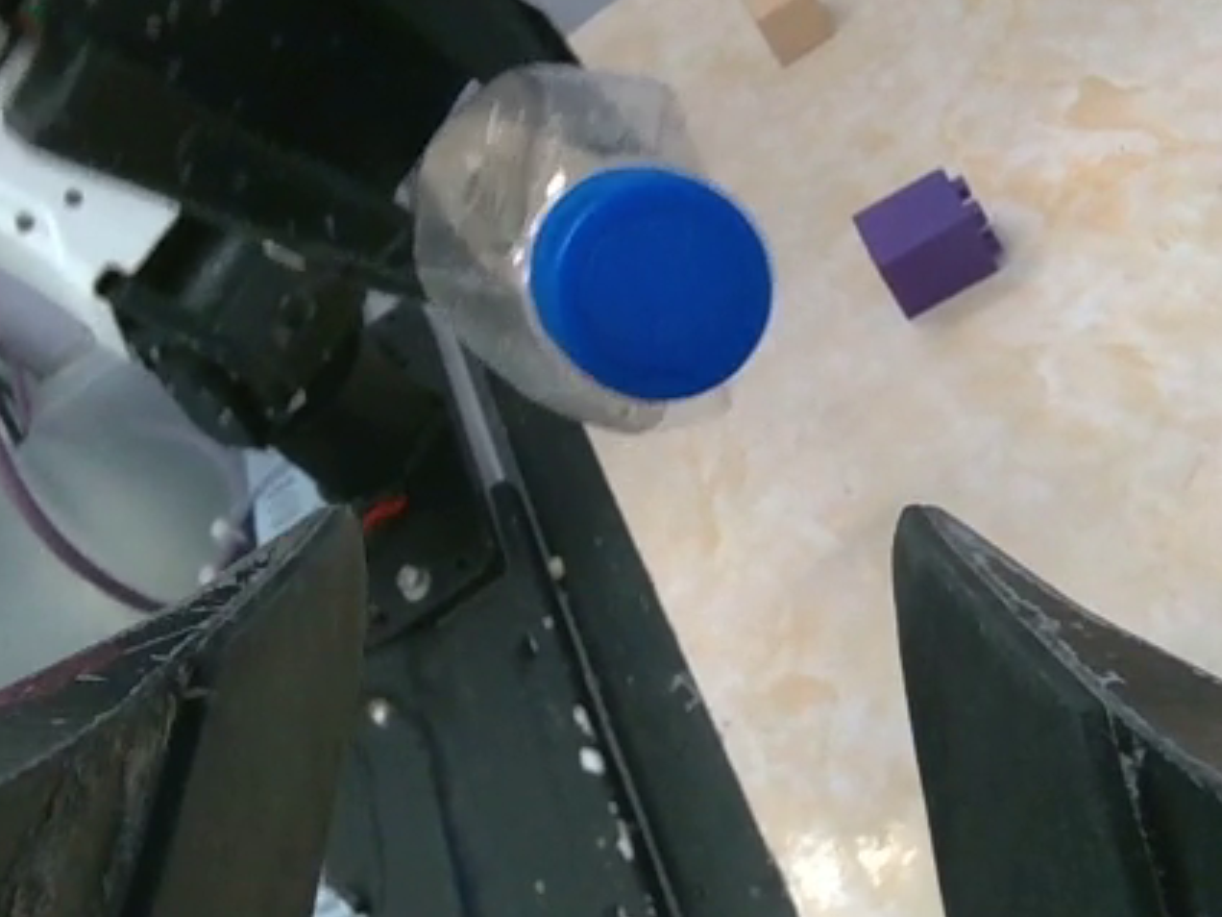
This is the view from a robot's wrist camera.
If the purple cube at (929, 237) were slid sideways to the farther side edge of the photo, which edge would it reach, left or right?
Left.

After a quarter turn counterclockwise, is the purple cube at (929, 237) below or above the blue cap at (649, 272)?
Above.

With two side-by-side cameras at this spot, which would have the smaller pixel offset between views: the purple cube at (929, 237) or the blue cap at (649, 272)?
The purple cube.

